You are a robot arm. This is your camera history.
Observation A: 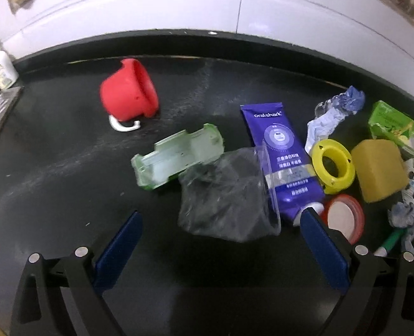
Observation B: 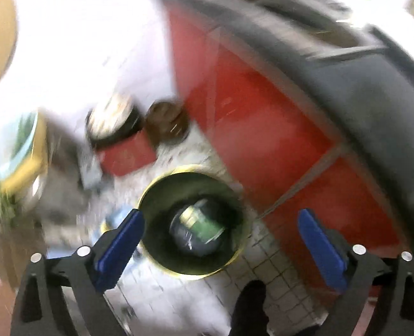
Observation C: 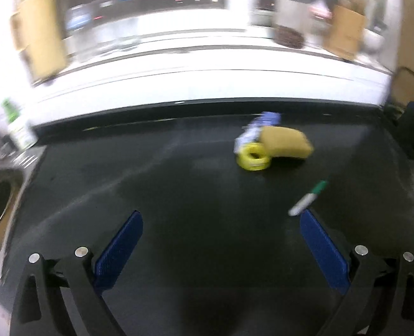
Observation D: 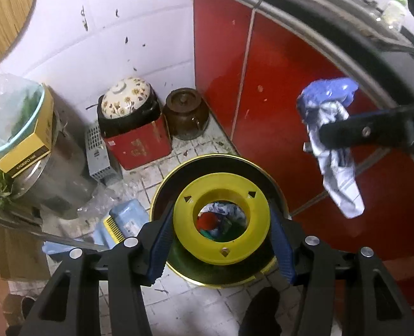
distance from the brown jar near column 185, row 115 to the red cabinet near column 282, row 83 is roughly 0.513 m
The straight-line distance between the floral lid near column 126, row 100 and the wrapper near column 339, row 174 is 0.721 m.
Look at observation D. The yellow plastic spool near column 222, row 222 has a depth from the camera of 0.511 m.
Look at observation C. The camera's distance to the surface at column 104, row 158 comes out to 0.386 m.
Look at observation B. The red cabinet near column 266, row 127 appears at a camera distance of 0.429 m.
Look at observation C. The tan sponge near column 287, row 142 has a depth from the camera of 0.343 m.
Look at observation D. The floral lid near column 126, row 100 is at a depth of 0.659 m.
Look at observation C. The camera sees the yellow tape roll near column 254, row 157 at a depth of 0.366 m.
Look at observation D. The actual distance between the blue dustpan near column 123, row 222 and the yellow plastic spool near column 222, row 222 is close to 0.478 m.
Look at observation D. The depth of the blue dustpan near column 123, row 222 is 0.762 m.
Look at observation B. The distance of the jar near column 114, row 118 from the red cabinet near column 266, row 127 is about 0.603 m.
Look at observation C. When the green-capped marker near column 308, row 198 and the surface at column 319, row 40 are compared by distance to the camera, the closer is the green-capped marker near column 308, row 198.
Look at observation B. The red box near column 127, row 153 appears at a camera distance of 0.826 m.
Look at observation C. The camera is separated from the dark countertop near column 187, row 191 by 0.330 m.
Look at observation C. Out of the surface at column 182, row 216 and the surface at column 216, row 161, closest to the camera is the surface at column 182, row 216.
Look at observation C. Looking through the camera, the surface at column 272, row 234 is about 0.272 m away.
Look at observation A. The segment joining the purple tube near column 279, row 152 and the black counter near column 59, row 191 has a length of 0.238 m.
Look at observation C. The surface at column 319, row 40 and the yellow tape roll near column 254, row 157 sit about 0.367 m from each other.
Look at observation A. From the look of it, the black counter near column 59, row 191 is 0.171 m from the camera.
